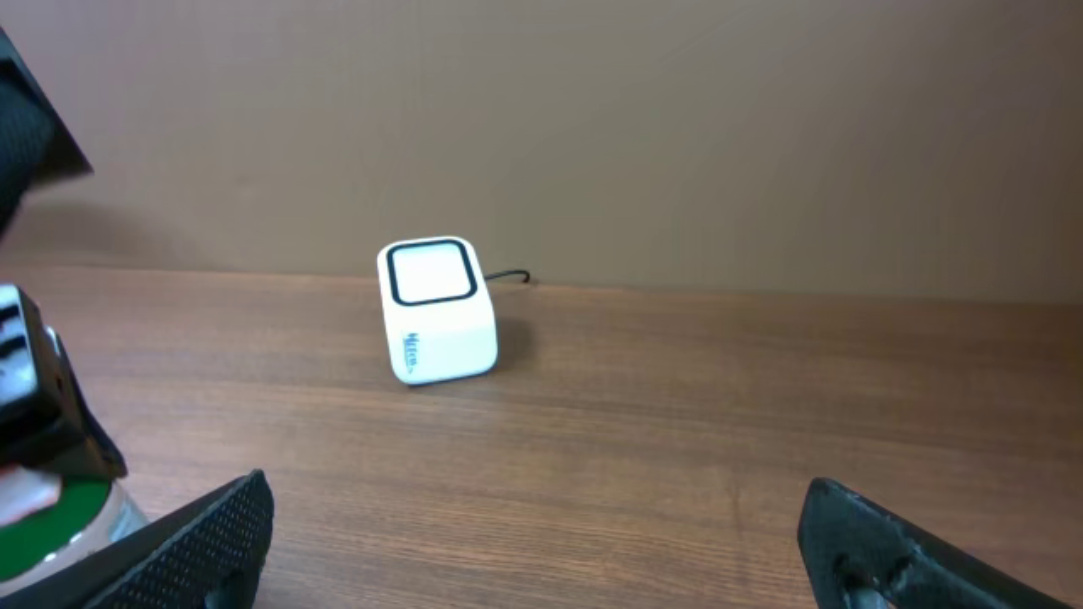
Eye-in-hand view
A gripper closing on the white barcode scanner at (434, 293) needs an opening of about 8.6 cm.
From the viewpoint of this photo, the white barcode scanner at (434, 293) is 46.4 cm away.
